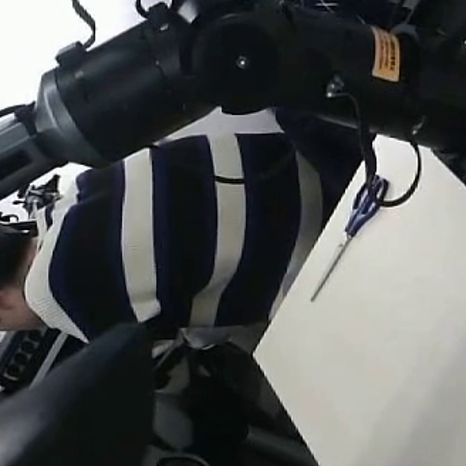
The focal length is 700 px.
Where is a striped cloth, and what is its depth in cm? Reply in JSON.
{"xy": [159, 243], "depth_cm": 124.4}
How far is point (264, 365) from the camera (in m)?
0.87
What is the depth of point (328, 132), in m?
1.12
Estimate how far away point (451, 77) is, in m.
0.41
